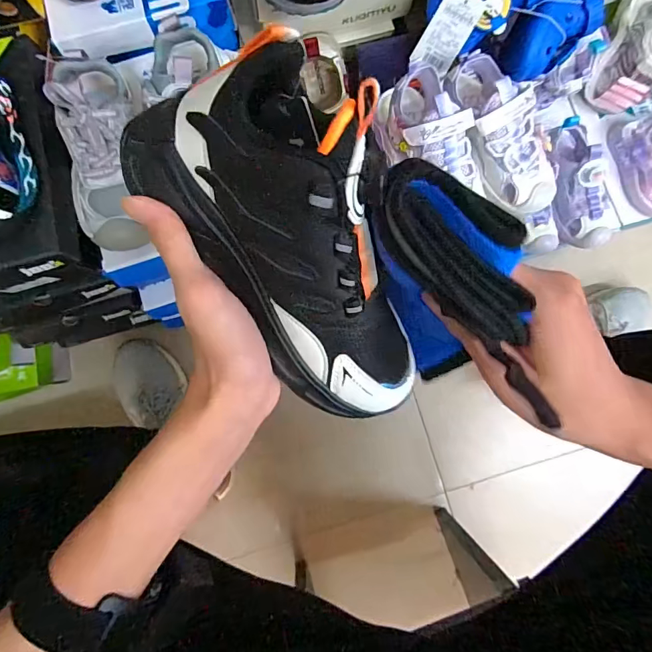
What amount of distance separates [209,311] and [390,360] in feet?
0.351

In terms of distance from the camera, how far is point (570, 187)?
2.187 ft

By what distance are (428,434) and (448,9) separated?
25.55 inches

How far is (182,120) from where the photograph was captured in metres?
0.200

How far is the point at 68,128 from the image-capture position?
36.9 cm

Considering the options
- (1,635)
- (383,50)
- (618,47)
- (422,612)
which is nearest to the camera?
(1,635)

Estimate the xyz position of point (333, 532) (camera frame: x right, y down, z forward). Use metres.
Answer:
(0.006, 0.338, 0.804)

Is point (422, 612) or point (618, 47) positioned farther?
point (422, 612)

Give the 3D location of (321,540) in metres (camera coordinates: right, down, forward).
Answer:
(-0.013, 0.349, 0.798)

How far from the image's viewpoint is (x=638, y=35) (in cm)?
59.9

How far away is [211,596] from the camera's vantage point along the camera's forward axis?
430 millimetres

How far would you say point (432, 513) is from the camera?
0.809m

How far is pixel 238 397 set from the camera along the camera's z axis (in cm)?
23.4

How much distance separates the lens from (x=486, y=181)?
482 millimetres

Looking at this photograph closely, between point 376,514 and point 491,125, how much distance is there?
648mm

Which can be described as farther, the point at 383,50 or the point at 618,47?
the point at 618,47

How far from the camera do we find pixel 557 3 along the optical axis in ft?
1.534

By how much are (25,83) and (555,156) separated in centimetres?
69.6

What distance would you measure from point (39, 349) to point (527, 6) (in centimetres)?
80.2

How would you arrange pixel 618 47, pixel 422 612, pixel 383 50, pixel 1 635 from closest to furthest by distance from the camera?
1. pixel 1 635
2. pixel 383 50
3. pixel 618 47
4. pixel 422 612

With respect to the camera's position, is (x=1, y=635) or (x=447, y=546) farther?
(x=447, y=546)

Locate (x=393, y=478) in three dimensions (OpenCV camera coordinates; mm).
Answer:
(111, 254, 819)

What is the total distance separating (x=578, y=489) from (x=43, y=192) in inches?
37.25
